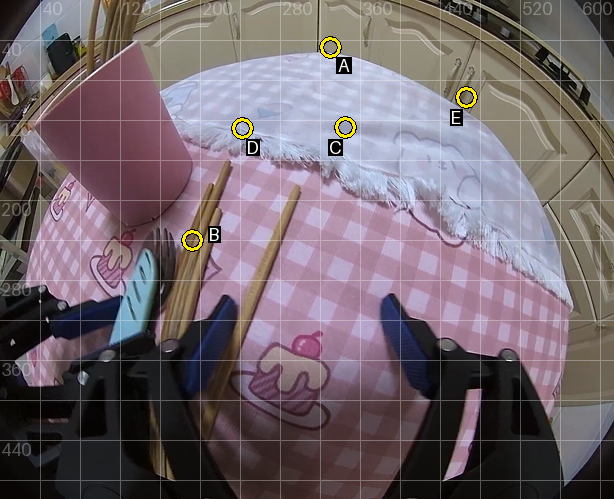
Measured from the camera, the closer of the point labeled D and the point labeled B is the point labeled B.
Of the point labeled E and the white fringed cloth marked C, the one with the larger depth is the point labeled E.
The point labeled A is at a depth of 87 cm.
